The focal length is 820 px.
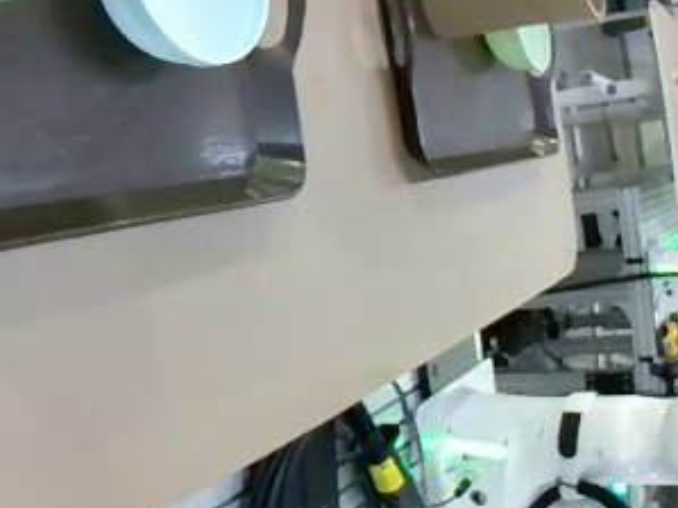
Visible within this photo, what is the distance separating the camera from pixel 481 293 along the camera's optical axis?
0.823 m

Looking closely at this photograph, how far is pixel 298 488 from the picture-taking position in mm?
759

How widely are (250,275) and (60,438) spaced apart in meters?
0.175

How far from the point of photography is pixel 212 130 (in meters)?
0.492

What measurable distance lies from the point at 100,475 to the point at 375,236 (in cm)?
31.7

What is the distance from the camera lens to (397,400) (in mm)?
965

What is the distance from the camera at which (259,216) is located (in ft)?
1.744

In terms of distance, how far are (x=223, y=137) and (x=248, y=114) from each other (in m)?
0.033

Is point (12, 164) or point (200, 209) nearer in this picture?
point (12, 164)

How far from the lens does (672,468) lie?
34.57 inches

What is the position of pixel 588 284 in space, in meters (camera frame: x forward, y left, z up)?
(2.543, -0.793, -0.095)

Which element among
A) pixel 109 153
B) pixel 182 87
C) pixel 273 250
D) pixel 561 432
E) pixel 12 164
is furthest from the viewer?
pixel 561 432

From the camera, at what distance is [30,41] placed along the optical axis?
37.9cm

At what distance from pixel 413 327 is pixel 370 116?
180mm

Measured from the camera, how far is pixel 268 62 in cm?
52.6

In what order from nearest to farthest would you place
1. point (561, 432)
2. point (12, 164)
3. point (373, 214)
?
point (12, 164)
point (373, 214)
point (561, 432)

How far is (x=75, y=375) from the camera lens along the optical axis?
1.303 ft

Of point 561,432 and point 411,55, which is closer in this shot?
point 411,55

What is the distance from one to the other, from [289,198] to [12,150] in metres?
0.192

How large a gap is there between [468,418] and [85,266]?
0.718 metres

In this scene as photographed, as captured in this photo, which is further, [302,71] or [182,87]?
[302,71]

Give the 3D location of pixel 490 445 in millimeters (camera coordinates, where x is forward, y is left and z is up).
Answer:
(989, -189, -235)

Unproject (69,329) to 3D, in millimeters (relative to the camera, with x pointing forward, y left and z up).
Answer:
(395, 134, -38)
